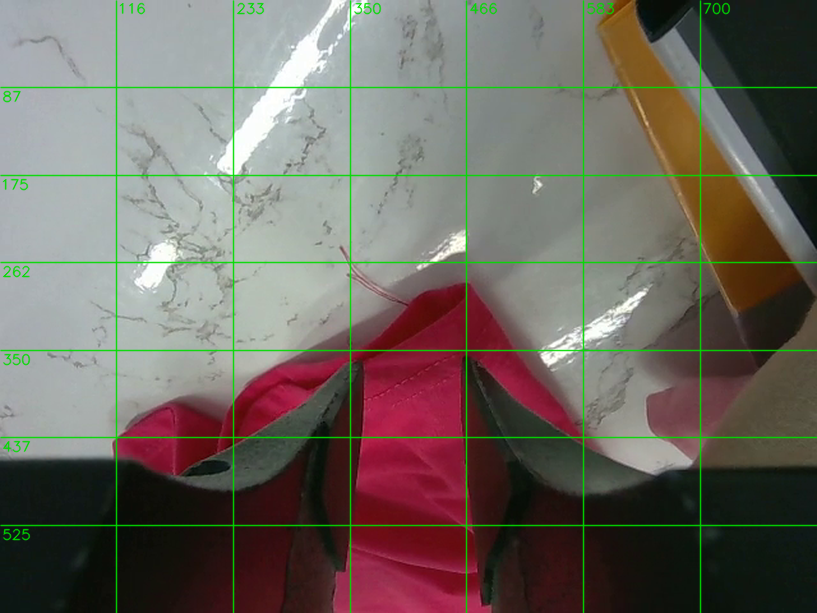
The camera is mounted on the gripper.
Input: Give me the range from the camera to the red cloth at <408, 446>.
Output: The red cloth at <408, 446> sits about 0.198 m away.
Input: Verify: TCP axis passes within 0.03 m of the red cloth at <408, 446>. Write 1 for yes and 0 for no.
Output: 0
